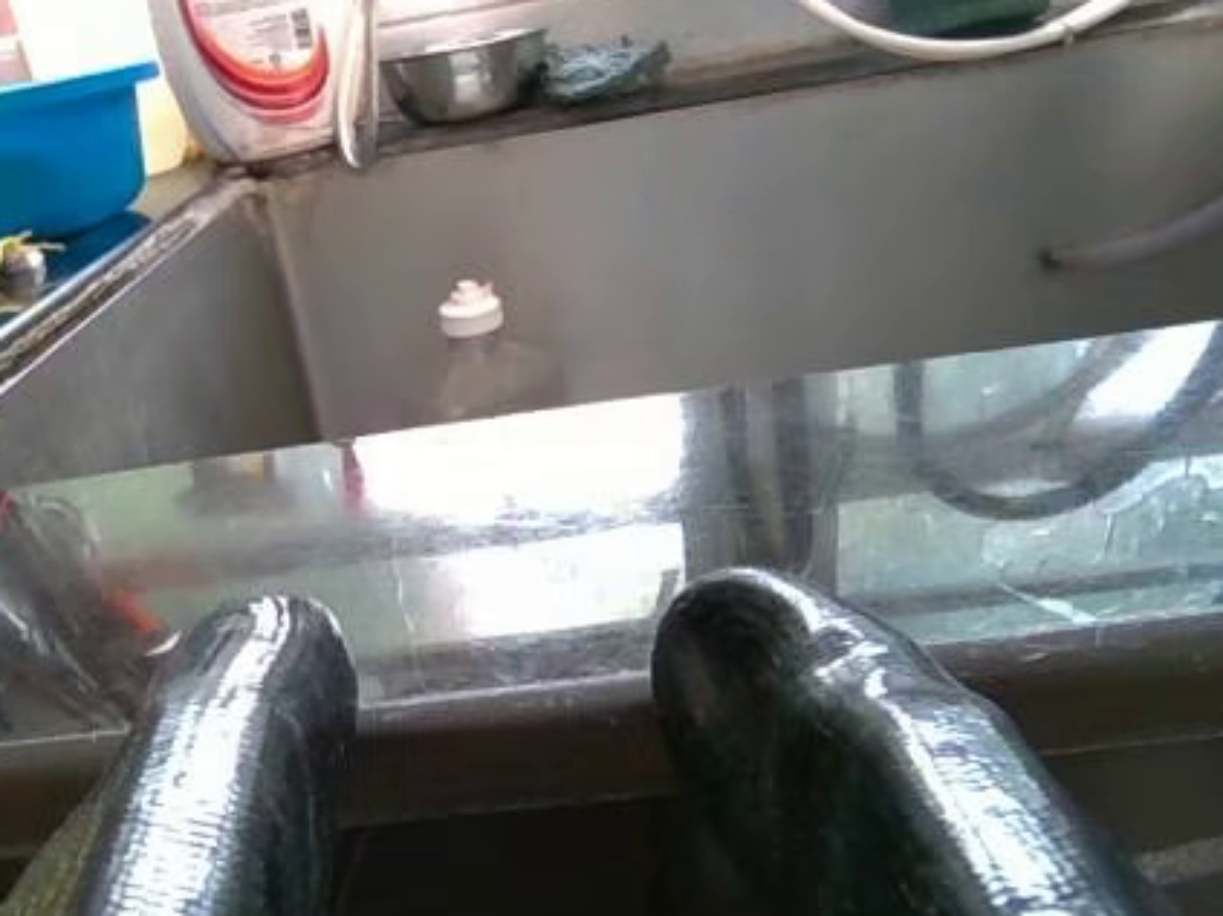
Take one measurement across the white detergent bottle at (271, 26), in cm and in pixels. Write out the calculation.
Physical size ≈ 8.6 cm
Edge pixels: (154, 26), (339, 26)
Size in the image = 339 - 154 = 185 px
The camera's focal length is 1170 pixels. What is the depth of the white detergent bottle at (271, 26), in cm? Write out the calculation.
Distance = focal length · physical size / size in the image = 1170 · 8.6 / 185 = 54.4 cm
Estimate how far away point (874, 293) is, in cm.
57.8
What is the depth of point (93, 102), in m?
0.444
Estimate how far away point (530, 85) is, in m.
0.563
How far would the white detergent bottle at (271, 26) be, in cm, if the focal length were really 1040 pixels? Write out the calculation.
Distance = focal length · physical size / size in the image = 1040 · 8.6 / 185 = 48.3 cm
